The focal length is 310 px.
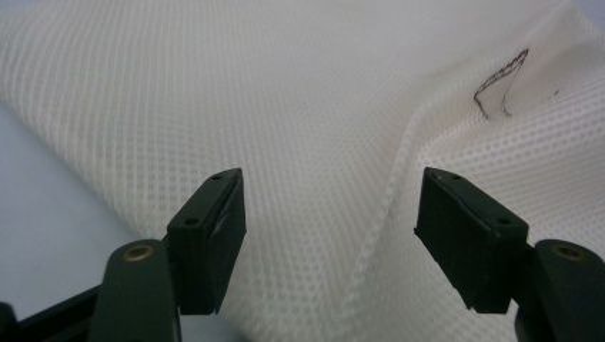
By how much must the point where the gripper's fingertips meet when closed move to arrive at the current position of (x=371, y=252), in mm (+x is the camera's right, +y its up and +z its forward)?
(20, -28, 19)

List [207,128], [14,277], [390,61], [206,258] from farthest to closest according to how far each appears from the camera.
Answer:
[390,61], [207,128], [14,277], [206,258]

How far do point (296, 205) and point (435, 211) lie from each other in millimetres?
76

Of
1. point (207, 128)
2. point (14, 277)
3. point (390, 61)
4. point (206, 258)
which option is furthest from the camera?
point (390, 61)

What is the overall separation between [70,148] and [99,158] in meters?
0.02

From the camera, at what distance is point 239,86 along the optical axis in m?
0.19

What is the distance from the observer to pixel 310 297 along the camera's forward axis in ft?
0.37

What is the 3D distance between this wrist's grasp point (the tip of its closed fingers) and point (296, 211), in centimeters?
4.1

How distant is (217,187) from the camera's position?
8.9 centimetres

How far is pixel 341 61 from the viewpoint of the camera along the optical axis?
22.6 centimetres

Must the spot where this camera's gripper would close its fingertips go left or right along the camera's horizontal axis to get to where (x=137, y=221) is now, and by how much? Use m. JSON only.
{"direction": "left", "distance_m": 0.073}

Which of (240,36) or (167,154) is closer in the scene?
(167,154)

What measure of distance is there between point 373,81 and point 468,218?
0.16 m

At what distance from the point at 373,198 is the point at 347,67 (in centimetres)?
10.9

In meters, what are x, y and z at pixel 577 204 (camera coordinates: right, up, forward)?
(0.159, -0.019, 0.178)

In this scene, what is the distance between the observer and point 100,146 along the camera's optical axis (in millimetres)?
143

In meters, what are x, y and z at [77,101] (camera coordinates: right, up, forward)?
(-0.118, 0.037, 0.161)

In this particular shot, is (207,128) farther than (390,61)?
No

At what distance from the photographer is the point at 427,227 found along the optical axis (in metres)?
0.10

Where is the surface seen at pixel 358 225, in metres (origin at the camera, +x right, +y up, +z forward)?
(0.026, -0.026, 0.146)

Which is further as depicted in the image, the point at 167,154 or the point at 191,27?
the point at 191,27

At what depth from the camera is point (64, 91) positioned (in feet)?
0.53

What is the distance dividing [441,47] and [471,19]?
72 mm

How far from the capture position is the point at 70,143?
14.4 cm

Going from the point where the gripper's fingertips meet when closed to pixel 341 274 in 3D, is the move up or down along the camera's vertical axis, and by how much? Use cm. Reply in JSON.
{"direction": "down", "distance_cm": 3.4}

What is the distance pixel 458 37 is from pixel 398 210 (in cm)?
19.6

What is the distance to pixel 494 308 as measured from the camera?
7.2 centimetres
